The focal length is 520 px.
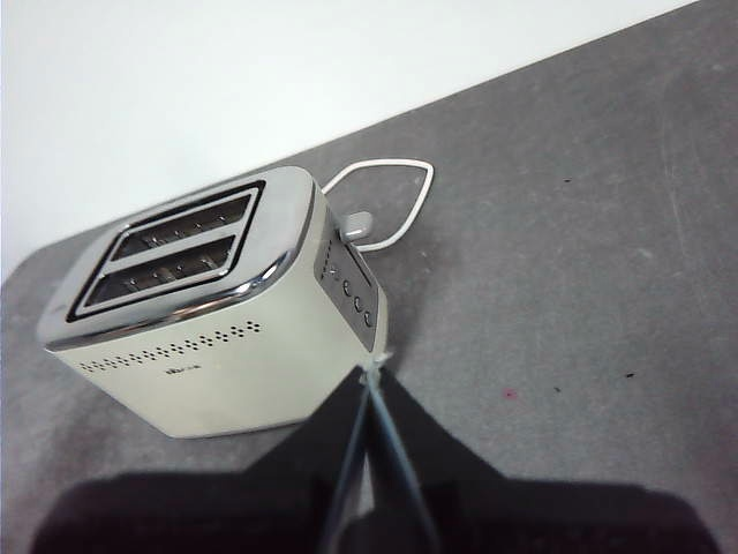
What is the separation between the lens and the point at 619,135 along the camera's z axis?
1.887ft

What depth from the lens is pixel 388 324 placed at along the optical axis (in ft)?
1.727

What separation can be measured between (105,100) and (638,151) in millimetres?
773

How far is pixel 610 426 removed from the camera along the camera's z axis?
373mm

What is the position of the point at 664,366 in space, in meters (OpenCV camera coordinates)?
(0.211, 0.067, 0.385)

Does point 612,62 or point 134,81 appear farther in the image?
point 134,81

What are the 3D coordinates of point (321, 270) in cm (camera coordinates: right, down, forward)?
(-4.3, -0.4, 38.9)

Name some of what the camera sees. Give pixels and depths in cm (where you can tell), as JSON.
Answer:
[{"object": "toaster", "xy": [195, 313], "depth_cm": 36.1}, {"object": "button", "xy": [358, 223], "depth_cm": 42.6}, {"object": "white power cord", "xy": [422, 197]}]

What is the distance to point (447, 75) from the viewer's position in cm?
77.8

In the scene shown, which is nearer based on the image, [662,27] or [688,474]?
[688,474]

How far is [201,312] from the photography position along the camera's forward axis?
36.0cm

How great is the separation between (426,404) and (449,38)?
1.755 feet

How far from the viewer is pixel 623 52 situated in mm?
679

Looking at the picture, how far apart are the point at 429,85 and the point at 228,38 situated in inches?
11.79

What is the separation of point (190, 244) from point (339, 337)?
0.139 metres

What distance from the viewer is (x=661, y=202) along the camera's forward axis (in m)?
0.488

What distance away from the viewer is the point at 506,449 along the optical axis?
39.2cm
